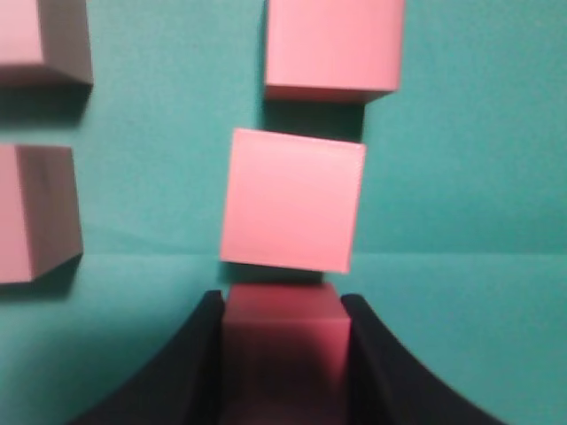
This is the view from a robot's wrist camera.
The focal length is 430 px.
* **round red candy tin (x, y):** Not visible
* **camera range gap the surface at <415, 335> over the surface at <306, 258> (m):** 0.036
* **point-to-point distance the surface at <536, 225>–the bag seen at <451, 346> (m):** Bag not found
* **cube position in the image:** <283, 341>
